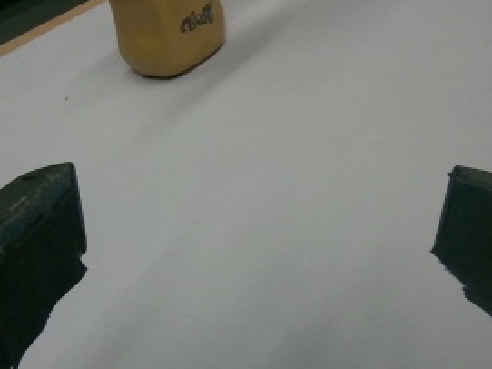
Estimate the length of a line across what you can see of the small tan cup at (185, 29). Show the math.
Actual size ≈ 7.9 cm
Endpoints: (117, 29), (224, 29)
Size in the image = 224 − 117 = 107 px
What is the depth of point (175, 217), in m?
0.193
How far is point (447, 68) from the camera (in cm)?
24.3
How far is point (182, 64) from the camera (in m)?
0.284
